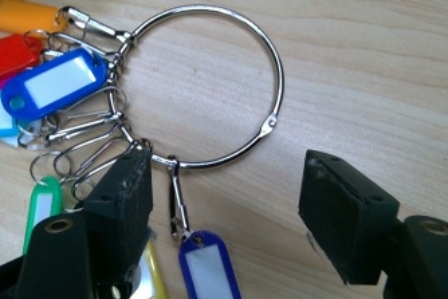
the coloured tags at (20, 86) physical width (mm): 23
length estimate for the coloured tags at (20, 86) (mm): 49
viewer distance to the coloured tags at (20, 86) (mm): 130
the blue tag at (211, 275) distance from viewpoint (mm): 126
